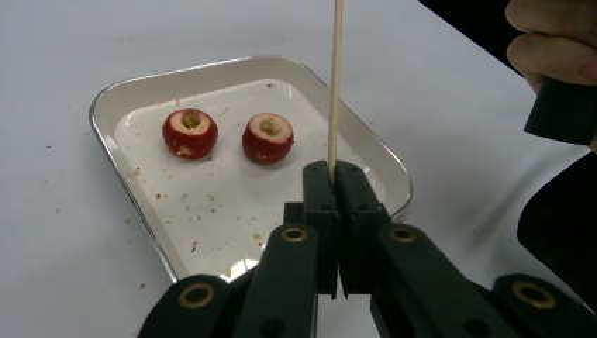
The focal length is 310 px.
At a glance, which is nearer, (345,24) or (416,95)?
(416,95)

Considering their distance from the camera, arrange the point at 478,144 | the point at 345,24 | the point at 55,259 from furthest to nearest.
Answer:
the point at 345,24 > the point at 478,144 > the point at 55,259

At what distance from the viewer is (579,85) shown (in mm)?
114

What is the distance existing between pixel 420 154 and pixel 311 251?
204mm

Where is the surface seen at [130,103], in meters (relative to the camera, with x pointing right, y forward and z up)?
(-0.100, 0.181, 0.039)

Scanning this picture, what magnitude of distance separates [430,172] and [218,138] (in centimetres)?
15.7

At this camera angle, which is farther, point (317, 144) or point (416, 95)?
point (416, 95)

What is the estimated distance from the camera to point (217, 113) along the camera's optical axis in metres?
0.20

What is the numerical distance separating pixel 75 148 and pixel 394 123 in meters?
0.22

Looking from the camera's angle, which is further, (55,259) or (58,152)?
(58,152)

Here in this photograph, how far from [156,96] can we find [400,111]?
7.73 inches

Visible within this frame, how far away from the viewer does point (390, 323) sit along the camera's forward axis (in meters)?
0.07

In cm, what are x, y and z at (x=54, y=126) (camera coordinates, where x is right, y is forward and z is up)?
(-13.5, 16.7, 2.4)

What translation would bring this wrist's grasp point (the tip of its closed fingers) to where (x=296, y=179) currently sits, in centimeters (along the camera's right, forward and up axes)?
(-1.1, 7.4, 0.1)

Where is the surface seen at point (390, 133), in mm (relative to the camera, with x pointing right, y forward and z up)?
(74, 248, 29)

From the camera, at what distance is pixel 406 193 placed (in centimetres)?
18.8

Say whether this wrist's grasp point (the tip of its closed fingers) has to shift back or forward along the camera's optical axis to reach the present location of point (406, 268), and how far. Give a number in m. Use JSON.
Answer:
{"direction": "back", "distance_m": 0.055}

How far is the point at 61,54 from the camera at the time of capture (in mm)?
199

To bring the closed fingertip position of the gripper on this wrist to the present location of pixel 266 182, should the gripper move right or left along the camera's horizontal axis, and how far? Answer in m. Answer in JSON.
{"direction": "left", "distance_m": 0.028}

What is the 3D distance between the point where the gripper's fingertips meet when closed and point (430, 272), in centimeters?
6.0

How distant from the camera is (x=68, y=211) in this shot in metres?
0.14

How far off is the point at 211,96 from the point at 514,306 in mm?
200

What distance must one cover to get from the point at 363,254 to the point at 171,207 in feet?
0.37

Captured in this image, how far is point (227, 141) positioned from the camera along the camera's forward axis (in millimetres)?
190

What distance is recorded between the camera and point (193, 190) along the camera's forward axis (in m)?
0.16

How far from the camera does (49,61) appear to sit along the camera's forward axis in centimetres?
19.3

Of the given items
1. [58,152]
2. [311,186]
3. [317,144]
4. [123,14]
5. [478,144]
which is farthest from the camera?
[478,144]
